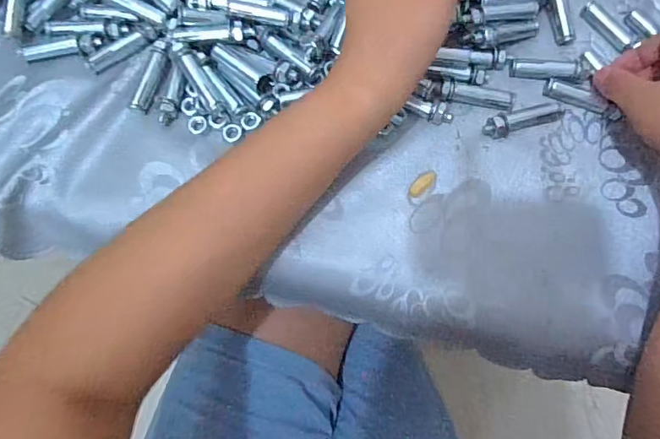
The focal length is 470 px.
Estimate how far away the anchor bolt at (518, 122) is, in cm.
31.2
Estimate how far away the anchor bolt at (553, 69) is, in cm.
32.2
